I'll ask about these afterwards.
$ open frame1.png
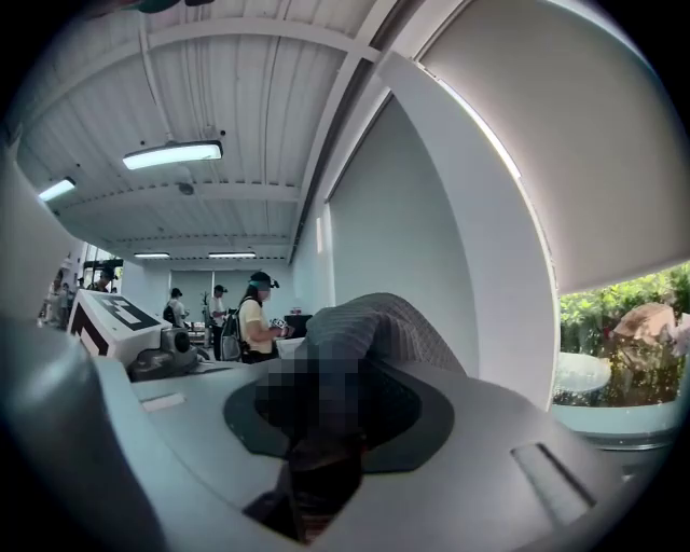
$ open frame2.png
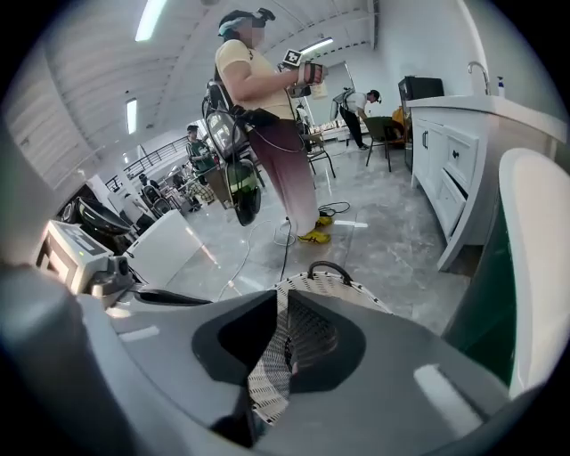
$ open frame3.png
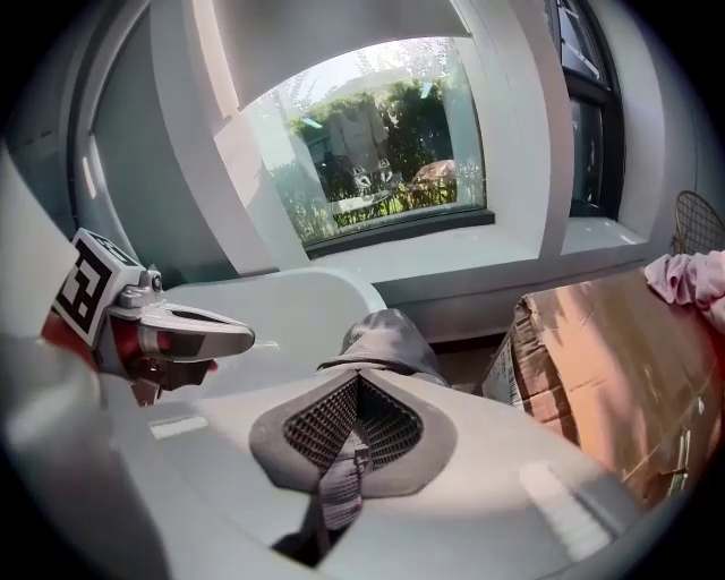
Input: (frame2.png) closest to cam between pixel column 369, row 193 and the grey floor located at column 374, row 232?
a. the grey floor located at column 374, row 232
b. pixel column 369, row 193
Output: a.
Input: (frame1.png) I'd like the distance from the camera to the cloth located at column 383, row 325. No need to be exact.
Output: 0.1 meters
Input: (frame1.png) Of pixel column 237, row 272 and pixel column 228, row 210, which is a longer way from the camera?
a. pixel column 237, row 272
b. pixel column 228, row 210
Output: a.
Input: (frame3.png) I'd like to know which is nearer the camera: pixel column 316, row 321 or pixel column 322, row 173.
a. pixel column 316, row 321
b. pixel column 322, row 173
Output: a.
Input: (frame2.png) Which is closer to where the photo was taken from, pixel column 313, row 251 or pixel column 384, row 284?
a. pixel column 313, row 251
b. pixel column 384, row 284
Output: b.
